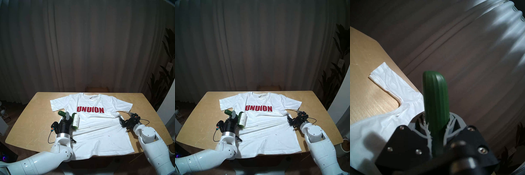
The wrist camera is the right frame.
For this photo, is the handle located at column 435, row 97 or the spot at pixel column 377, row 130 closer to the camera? the handle located at column 435, row 97
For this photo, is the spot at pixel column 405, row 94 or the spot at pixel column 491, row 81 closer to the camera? the spot at pixel column 405, row 94
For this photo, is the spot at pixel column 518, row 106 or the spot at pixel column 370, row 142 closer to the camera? the spot at pixel column 370, row 142
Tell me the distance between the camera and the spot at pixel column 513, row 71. approximately 105.1 cm
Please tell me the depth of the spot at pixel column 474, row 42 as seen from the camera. approximately 101.0 cm
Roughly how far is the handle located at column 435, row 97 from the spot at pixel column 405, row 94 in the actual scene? approximately 23.4 cm
